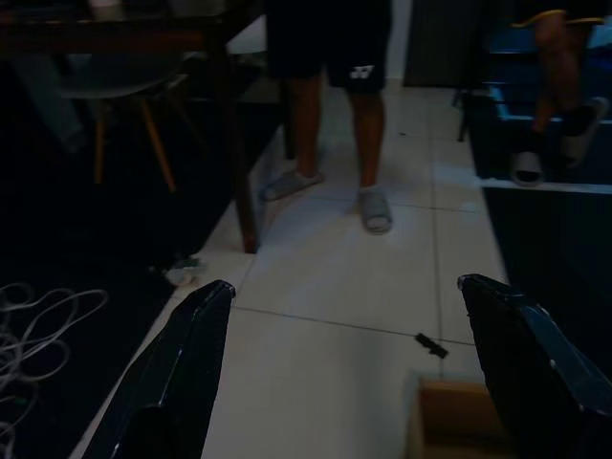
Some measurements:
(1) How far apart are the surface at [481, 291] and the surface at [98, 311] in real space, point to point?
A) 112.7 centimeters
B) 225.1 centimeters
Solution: A
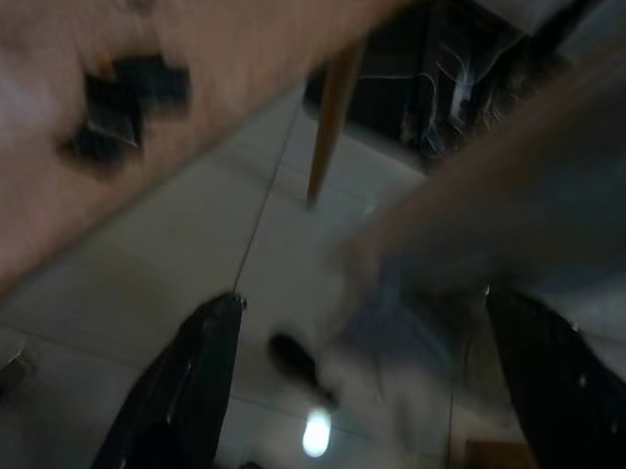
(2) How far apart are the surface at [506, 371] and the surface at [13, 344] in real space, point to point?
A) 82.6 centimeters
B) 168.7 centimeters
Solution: A
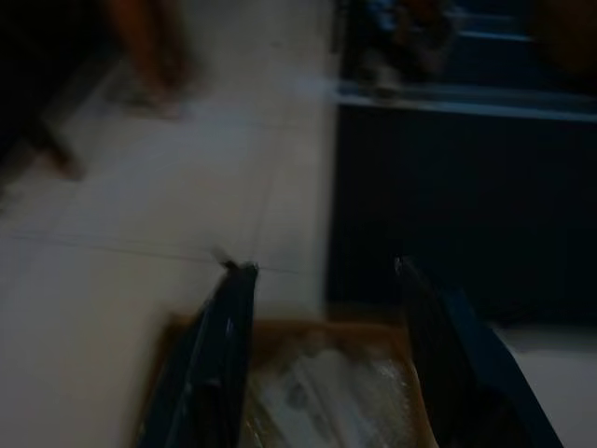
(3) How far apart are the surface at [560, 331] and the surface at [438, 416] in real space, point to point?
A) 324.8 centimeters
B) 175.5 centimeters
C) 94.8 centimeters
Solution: C
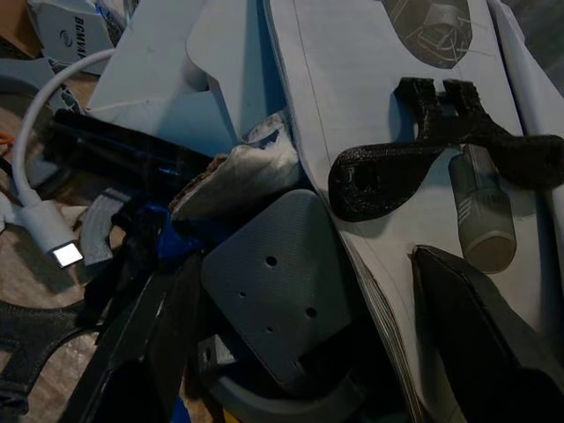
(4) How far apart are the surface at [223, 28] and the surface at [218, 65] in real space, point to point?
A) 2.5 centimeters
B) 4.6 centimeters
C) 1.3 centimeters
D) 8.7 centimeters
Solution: C
